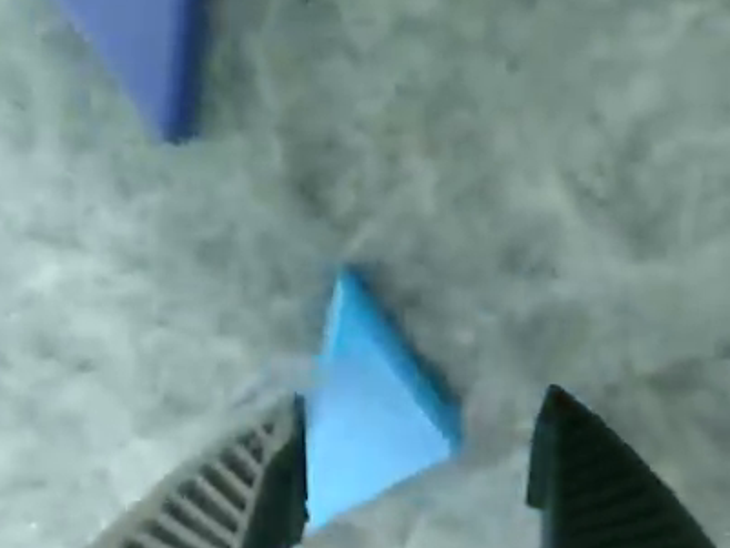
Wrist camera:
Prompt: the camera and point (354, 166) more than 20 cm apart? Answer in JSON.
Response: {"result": false}

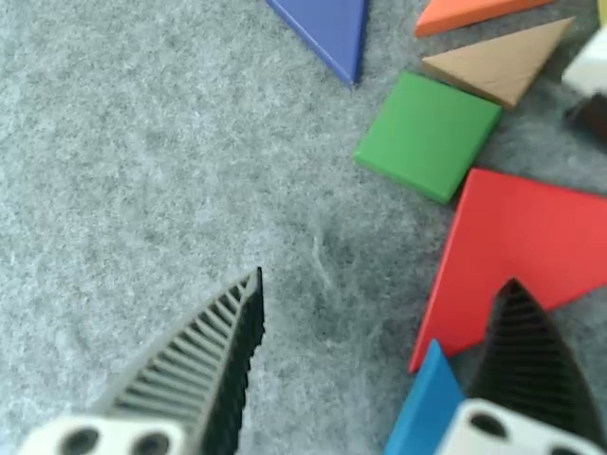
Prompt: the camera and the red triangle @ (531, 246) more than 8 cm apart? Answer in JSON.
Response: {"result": true}

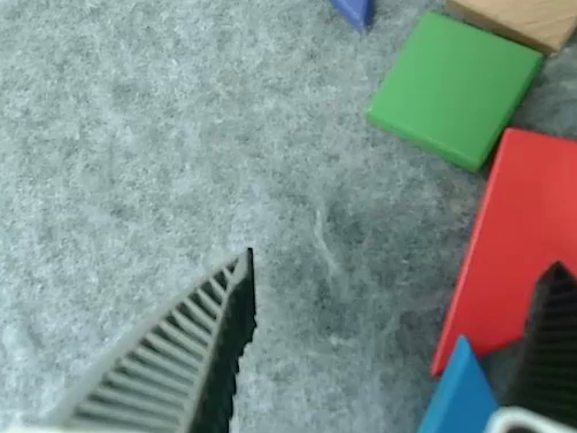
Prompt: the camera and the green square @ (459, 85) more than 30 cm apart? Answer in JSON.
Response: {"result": false}

